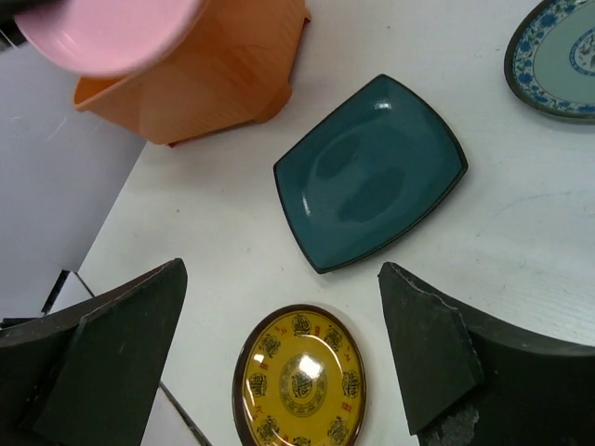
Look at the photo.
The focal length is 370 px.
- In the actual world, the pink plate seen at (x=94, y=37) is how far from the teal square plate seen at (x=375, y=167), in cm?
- about 28.4 cm
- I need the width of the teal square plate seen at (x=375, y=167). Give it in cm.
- about 18.5 cm
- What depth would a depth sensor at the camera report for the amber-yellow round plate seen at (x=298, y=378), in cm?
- about 34.6 cm
